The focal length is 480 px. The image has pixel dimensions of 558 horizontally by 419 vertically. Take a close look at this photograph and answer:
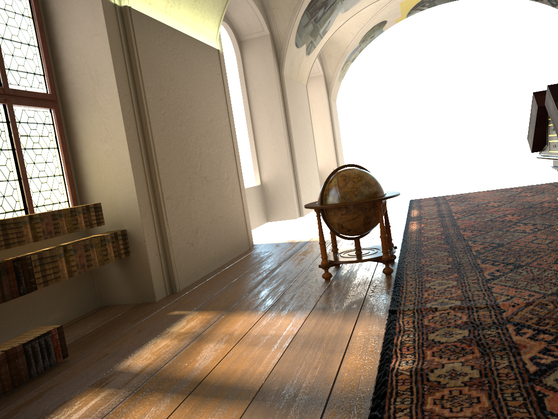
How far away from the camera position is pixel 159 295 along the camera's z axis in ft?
21.8

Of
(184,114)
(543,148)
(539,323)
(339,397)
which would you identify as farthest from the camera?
(184,114)

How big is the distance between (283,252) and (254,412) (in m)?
5.73

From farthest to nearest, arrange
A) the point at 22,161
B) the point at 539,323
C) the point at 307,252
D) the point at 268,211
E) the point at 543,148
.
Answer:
1. the point at 268,211
2. the point at 307,252
3. the point at 543,148
4. the point at 22,161
5. the point at 539,323

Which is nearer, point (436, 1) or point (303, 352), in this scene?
point (303, 352)

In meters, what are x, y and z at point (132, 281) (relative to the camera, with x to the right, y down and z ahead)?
(-2.00, 0.85, 6.59)

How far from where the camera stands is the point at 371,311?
4.76 m

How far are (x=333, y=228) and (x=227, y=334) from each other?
225cm

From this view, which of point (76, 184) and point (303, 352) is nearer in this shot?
point (303, 352)

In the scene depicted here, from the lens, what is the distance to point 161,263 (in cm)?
676

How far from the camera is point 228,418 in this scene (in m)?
3.10

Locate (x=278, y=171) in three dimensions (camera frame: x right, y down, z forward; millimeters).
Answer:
(-24, -1389, 13962)

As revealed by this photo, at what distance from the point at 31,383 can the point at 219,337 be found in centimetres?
168

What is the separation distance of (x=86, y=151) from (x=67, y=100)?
2.37ft

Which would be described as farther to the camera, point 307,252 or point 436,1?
point 436,1

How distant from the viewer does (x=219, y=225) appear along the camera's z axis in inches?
338

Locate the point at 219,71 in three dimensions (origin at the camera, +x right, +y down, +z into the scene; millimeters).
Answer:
(-1150, -2876, 9401)

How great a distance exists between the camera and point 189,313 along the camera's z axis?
5.72 meters

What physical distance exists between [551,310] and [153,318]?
4146 mm

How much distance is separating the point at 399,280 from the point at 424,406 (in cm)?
288

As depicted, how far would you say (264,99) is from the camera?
45.2ft

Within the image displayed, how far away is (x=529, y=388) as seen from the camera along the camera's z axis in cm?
285

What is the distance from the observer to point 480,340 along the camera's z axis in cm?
365
